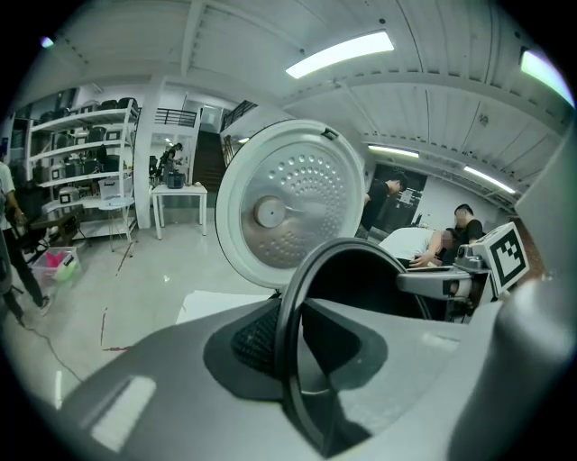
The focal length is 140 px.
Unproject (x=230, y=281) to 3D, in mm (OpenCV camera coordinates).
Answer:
(-669, 549, 1408)

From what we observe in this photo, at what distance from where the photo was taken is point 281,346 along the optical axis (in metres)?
0.087

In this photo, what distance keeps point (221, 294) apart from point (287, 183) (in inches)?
16.94

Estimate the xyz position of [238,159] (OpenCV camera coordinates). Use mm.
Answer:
(-52, -74, 123)

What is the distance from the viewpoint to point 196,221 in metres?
2.534

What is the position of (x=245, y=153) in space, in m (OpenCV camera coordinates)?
(-0.045, -0.081, 0.124)

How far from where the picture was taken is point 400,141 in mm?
2226

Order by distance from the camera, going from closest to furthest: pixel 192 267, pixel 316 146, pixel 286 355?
pixel 286 355
pixel 316 146
pixel 192 267

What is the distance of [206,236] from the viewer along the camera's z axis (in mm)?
2122

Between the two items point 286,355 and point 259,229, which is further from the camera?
point 259,229

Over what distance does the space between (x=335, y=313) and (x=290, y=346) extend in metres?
0.049

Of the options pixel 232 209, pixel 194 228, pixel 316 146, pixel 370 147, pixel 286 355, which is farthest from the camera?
pixel 370 147

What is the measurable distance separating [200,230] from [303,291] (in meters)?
2.693

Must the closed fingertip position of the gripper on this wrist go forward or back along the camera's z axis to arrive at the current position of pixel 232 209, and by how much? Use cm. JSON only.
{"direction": "forward", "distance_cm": 3.4}

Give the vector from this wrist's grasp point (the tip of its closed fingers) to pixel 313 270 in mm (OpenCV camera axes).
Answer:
(12, -20, 6)

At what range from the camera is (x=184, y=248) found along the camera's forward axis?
1674 mm

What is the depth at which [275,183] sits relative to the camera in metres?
0.165

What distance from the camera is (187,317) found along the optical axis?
0.295 m

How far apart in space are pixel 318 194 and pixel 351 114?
328.8 centimetres

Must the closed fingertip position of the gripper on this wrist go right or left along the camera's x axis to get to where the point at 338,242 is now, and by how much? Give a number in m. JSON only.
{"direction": "right", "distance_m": 0.043}

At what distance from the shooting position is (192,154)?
324.0cm

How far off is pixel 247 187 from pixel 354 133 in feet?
13.000

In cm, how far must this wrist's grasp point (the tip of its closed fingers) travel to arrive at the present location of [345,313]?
4.5

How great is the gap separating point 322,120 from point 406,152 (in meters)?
2.066

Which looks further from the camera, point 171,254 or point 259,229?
point 171,254

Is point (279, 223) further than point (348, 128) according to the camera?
No

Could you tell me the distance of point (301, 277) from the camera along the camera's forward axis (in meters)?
0.111
